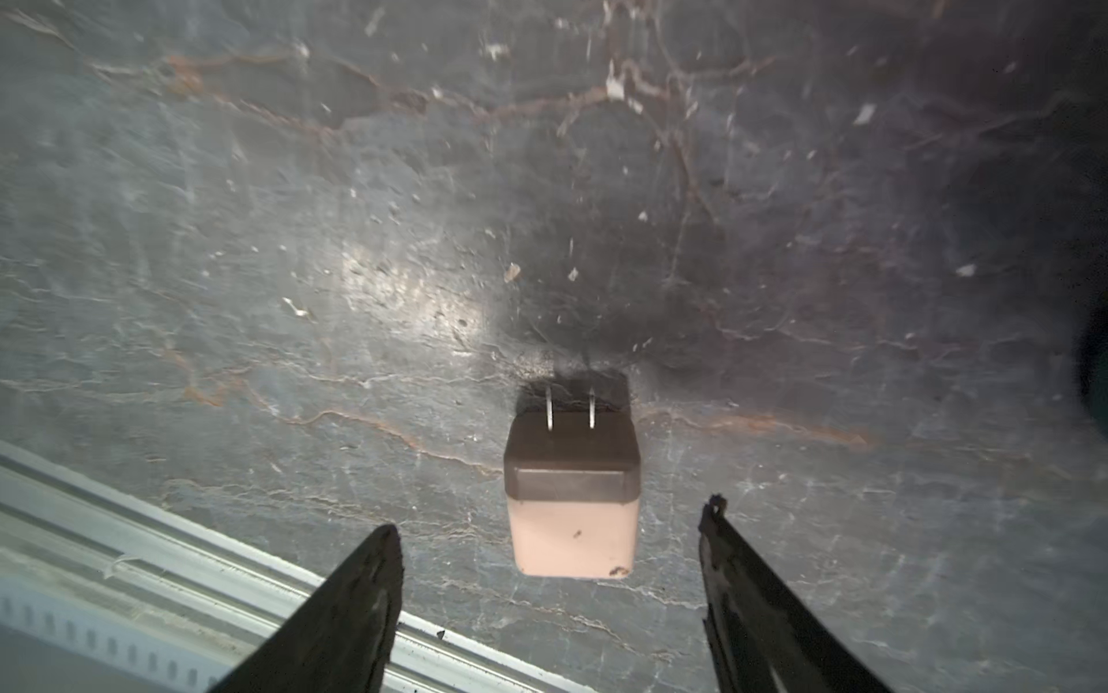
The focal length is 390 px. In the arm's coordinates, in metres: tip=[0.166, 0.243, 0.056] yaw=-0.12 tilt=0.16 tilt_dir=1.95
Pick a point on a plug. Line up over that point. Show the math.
Plug: at (572, 511)
Spot straight below the gripper: (554, 493)
Offset right in the picture ~ 0.005 m
Offset up in the picture ~ -0.005 m
Picture right, in the arm's axes = (cos(yaw), sin(yaw)) = (cos(-0.12), sin(-0.12)) = (0.993, -0.120)
Picture up, in the arm's axes = (-sin(yaw), cos(yaw)) = (0.120, 0.993)
Move = offset right * picture right + offset up * picture up = 0.005 * (0.993, -0.120) + (-0.005) * (0.120, 0.993) = (0.004, -0.006) m
New position = tip + move = (0.166, 0.243) + (0.004, -0.006) = (0.170, 0.237) m
Length of the move = sqrt(0.004**2 + (-0.006)**2) = 0.007 m
Lined up to begin with (within 0.02 m)? 0.007 < 0.02, so yes
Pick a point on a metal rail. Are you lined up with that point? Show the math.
Metal rail: at (120, 569)
Spot straight below the gripper: (554, 493)
Offset right in the picture ~ -0.209 m
Offset up in the picture ~ -0.079 m
Picture right, in the arm's axes = (cos(yaw), sin(yaw)) = (cos(-0.12), sin(-0.12)) = (0.993, -0.120)
Picture up, in the arm's axes = (-sin(yaw), cos(yaw)) = (0.120, 0.993)
Move = offset right * picture right + offset up * picture up = -0.209 * (0.993, -0.120) + (-0.079) * (0.120, 0.993) = (-0.217, -0.053) m
New position = tip + move = (0.166, 0.243) + (-0.217, -0.053) = (-0.051, 0.190) m
Length of the move = sqrt((-0.217)**2 + (-0.053)**2) = 0.223 m
Lined up (within 0.02 m)? 0.223 >= 0.02, so no
